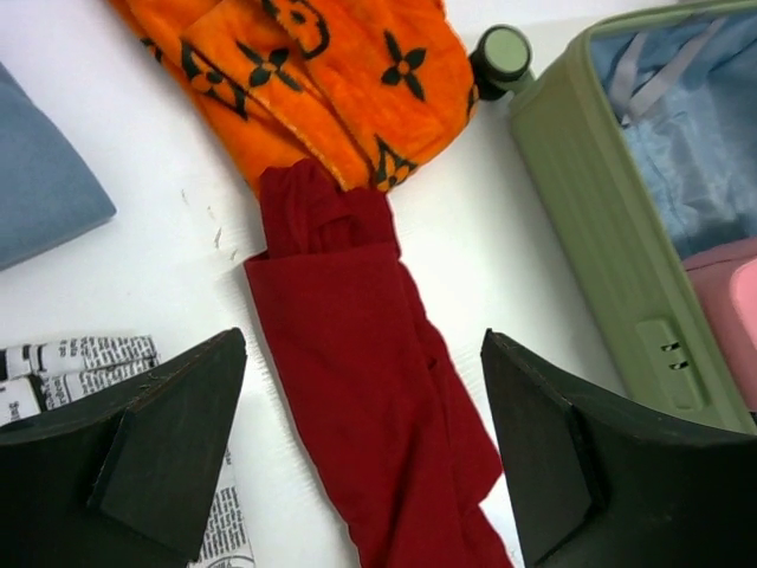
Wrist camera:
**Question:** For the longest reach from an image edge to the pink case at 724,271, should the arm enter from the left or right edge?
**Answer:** left

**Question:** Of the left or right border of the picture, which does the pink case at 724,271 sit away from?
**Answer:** left

